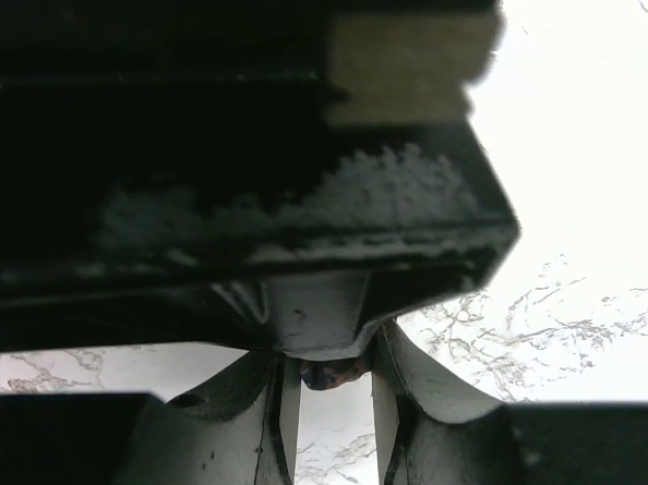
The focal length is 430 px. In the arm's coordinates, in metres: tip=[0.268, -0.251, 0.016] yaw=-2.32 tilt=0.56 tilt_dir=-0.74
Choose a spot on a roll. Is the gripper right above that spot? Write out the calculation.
Roll: at (331, 373)
Where the gripper would land: (337, 316)
Offset right in the image: about -0.002 m
Offset up in the image: about -0.009 m
Image right, in the arm's axes = (cos(yaw), sin(yaw)) = (cos(-2.32), sin(-2.32)) = (-0.681, -0.732)
Image up, in the arm's axes = (-sin(yaw), cos(yaw)) = (0.732, -0.681)
Move = offset right * image right + offset up * image up = -0.002 * (-0.681, -0.732) + (-0.009) * (0.732, -0.681) = (-0.005, 0.008) m
New position = tip + move = (0.268, -0.251) + (-0.005, 0.008) = (0.263, -0.243) m
Distance to move = sqrt((-0.005)^2 + 0.008^2) = 0.009 m
Lined up (within 0.02 m)? 0.009 < 0.02, so yes
